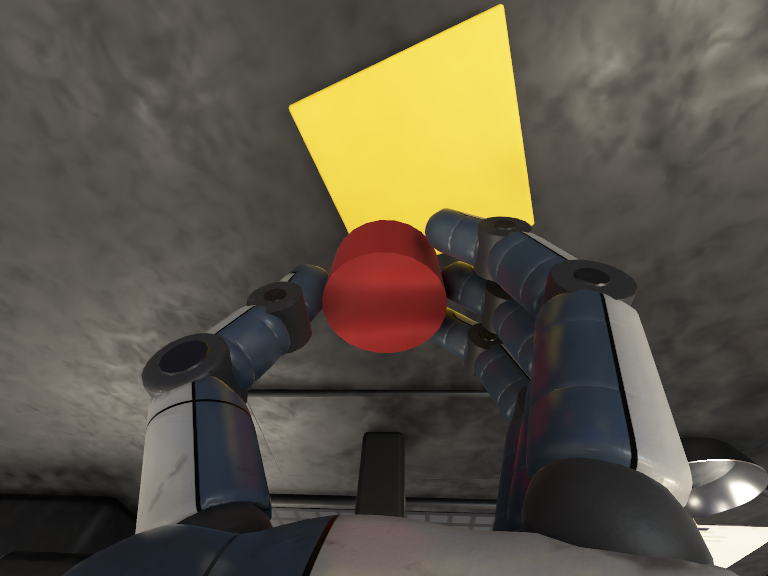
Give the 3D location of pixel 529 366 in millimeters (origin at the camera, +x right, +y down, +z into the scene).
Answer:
(42, 23, 93)

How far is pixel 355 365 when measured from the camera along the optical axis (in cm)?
47.6

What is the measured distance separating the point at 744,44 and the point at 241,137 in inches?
16.68

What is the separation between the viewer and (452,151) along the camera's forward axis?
283 millimetres

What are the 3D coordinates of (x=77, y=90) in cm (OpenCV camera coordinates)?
(-27.8, -17.9, 29.0)

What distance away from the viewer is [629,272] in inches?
14.43

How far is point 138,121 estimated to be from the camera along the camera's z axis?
0.30 metres

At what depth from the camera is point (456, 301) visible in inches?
4.97

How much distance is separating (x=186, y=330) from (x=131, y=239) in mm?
142

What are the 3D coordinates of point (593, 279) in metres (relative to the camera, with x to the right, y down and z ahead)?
(0.047, -0.002, 0.071)

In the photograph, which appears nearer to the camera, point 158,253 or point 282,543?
point 282,543

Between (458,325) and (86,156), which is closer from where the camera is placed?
(458,325)

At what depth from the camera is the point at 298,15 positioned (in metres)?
0.25

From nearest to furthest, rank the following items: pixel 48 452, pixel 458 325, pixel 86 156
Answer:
pixel 458 325 → pixel 86 156 → pixel 48 452

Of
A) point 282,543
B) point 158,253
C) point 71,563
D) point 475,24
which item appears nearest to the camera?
point 282,543

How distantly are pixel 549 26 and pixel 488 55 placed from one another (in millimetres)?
56

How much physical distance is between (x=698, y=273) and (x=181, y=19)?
56.7 cm

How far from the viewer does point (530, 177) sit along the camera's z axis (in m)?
0.31

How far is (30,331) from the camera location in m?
0.47

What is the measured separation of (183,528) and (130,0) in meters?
0.38

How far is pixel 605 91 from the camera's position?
0.27 meters

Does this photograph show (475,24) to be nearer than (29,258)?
Yes

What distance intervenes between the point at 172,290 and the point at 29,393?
1.354ft
